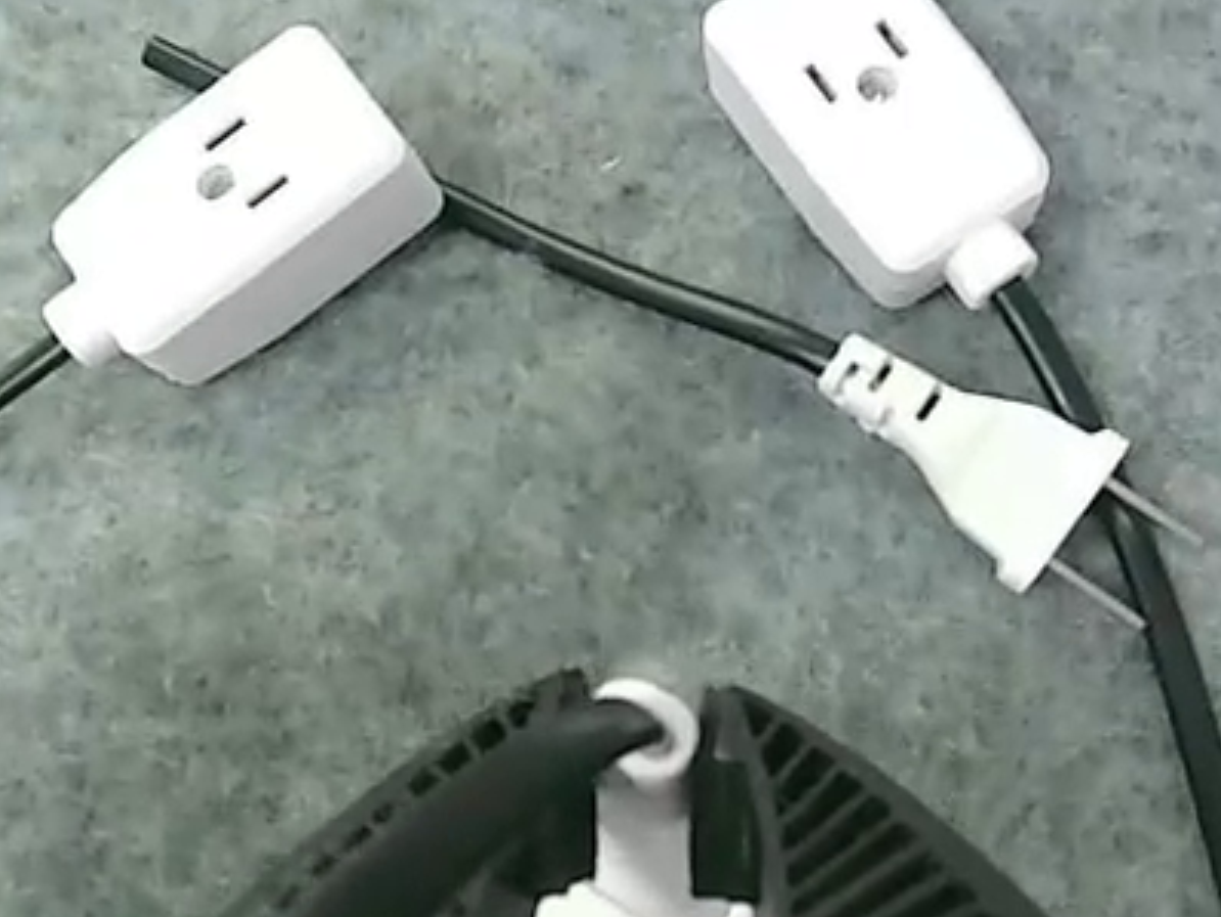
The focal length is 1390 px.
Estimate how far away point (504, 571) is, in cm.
19.3
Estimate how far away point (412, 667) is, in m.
0.190
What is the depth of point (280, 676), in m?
0.191
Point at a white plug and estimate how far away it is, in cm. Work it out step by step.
Location: (280, 188)
Edge pixels: (65, 346), (382, 109)
Size in pixels = √((382 − 65)² + (346 − 109)²) = 396 px
Actual size ≈ 5.4 cm
Depth = focal length × actual size / size in pixels = 1390 × 5.4 / 396 = 19.0 cm
